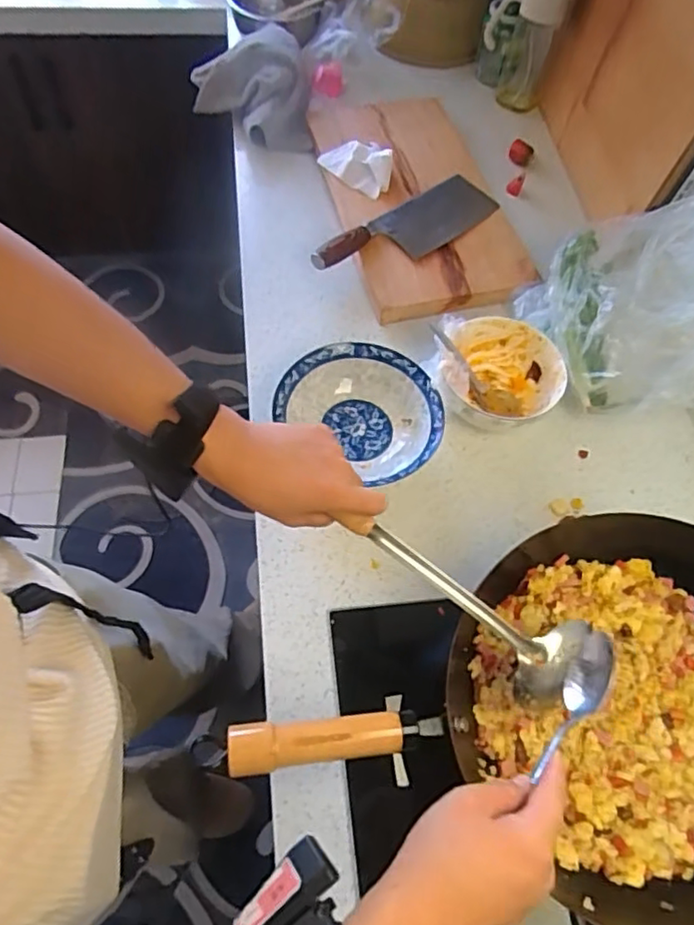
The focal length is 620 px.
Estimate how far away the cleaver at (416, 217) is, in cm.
91.5
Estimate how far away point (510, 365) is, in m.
0.750
